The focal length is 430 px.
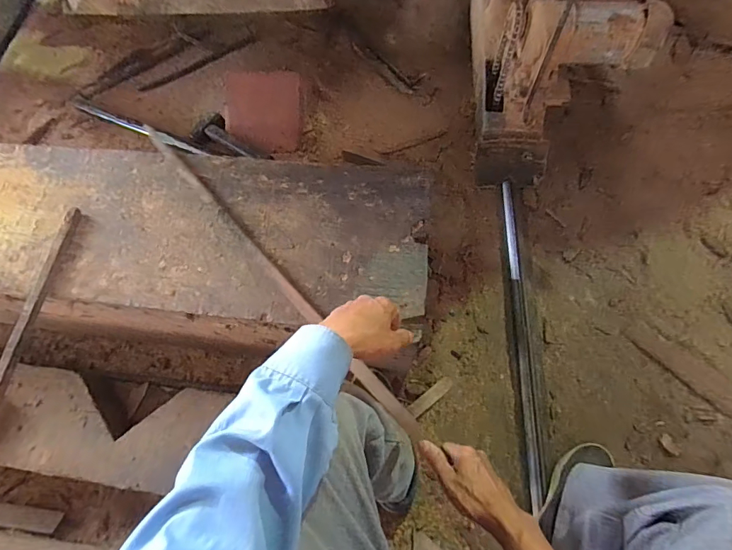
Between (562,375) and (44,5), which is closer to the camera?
(562,375)

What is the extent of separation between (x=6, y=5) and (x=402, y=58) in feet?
4.160

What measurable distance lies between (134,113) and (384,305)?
1192mm

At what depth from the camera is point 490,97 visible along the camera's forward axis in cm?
102.2

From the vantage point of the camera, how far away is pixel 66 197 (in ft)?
2.606

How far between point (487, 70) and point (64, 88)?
131.7 cm

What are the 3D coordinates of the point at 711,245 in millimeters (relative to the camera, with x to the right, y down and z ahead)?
(789, -67, 978)

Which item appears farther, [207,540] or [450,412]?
[450,412]

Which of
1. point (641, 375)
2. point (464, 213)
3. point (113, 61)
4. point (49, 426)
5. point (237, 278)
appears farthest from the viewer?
point (113, 61)

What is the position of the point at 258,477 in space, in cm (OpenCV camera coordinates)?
(-8.2, 15.3, 32.5)

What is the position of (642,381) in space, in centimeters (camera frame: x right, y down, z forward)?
(56.6, 21.8, 87.7)

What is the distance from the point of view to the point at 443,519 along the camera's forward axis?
0.778 meters

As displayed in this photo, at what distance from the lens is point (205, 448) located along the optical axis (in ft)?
1.102

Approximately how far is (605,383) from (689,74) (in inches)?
37.05

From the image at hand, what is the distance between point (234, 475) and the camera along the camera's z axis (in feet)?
1.042

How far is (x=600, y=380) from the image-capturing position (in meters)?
0.882

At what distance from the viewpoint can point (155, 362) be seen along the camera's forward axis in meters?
0.929

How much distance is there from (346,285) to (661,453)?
2.222 ft

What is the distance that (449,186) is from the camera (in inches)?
42.70

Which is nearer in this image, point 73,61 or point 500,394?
point 500,394

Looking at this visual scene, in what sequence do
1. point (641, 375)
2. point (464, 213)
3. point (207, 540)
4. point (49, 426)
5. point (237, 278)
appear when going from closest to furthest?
point (207, 540)
point (237, 278)
point (49, 426)
point (641, 375)
point (464, 213)

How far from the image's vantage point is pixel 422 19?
1376 mm

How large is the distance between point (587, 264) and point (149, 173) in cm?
95.6
